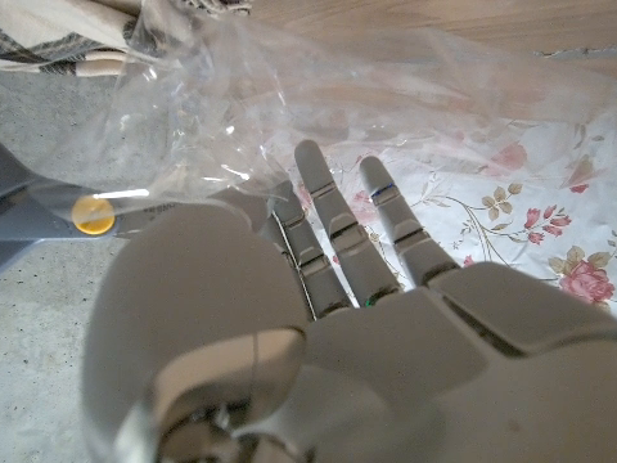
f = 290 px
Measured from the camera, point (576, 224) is 455 millimetres away.
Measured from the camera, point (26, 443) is 775 millimetres away.
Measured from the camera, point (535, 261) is 486 millimetres away.
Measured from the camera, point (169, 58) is 218 millimetres away.
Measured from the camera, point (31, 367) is 736 millimetres away.
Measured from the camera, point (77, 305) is 789 millimetres away.
